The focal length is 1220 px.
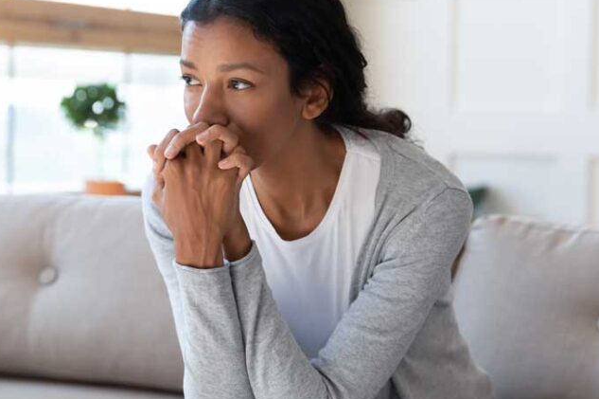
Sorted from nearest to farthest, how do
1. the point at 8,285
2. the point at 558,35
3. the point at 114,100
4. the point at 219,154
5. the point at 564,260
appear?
the point at 219,154 < the point at 564,260 < the point at 8,285 < the point at 114,100 < the point at 558,35

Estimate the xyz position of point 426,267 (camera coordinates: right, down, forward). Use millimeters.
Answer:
(151, 81, 1465)

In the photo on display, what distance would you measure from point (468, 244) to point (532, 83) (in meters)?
2.18

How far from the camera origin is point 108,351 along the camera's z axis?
2082mm

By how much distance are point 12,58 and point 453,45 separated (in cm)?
151

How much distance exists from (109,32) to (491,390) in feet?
7.64

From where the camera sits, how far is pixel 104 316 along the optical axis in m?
2.09

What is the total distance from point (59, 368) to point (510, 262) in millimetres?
804

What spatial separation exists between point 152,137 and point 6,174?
0.62 m

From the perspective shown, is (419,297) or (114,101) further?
(114,101)

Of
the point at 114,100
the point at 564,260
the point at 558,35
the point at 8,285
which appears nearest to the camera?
the point at 564,260

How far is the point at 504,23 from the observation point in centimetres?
406

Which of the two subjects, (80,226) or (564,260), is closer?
(564,260)

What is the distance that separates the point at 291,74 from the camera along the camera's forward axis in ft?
4.85

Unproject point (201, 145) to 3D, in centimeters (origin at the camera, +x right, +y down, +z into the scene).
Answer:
(-11, -6, 141)

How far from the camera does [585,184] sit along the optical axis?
3.93m

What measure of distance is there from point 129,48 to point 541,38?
4.40ft

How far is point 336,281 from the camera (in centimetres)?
153

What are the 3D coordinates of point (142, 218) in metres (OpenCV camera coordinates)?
(-0.28, 0.03, 2.18)

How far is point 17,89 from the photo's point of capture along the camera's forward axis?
11.3 feet

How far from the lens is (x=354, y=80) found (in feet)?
5.16

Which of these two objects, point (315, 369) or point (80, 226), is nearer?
point (315, 369)

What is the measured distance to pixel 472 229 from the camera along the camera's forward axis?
6.43 feet
